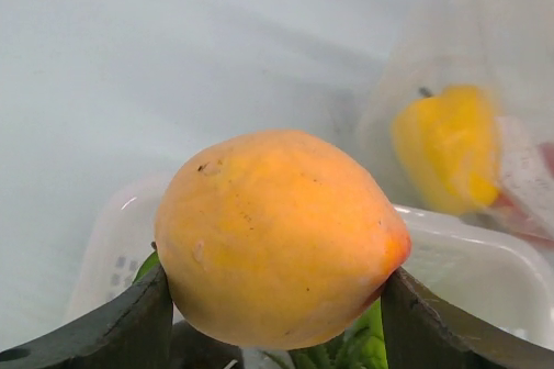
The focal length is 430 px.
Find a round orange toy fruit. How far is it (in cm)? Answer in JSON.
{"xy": [279, 238], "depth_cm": 11.6}
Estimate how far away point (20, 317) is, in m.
0.319
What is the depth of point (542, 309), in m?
0.239
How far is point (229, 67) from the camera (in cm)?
37.4
